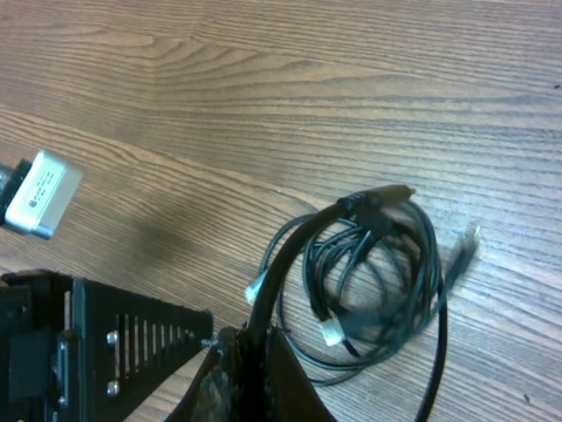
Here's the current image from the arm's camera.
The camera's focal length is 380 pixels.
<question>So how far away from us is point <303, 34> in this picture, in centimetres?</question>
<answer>35.6 centimetres, roughly.</answer>
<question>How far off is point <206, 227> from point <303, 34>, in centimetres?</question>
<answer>Best guess: 20.2 centimetres.</answer>
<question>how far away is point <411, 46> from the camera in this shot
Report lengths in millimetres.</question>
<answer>324 millimetres or so.</answer>
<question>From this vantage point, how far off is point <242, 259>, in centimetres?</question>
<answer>Its depth is about 33.2 centimetres.</answer>
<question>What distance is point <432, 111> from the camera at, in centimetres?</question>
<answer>Looks like 30.9 centimetres.</answer>
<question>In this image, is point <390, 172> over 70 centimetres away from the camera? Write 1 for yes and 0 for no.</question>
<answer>0</answer>
